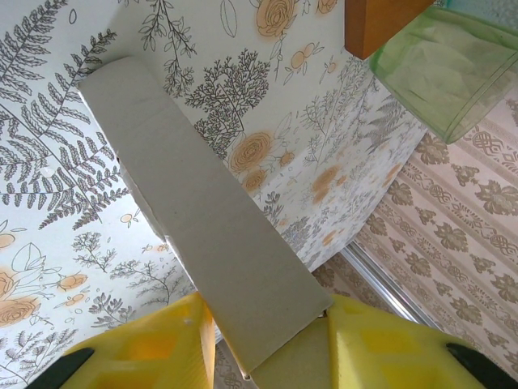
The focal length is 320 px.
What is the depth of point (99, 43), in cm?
12.6
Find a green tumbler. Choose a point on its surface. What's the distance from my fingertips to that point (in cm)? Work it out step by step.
Where the fingertips would meet: at (267, 310), depth ~ 9.4 cm
Green tumbler: at (448, 65), depth ~ 21.1 cm
Ahead = object depth - fingertip depth = 21.1 - 9.4 = 11.7 cm
Right of the fingertips ~ 12.5 cm
Down from the fingertips ~ -12.2 cm
Straight-line distance = sqrt(ahead**2 + right**2 + down**2) = sqrt(11.7**2 + 12.5**2 + (-12.2)**2) = 21.0 cm
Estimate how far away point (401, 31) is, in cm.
23.4
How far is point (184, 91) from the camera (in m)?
0.169
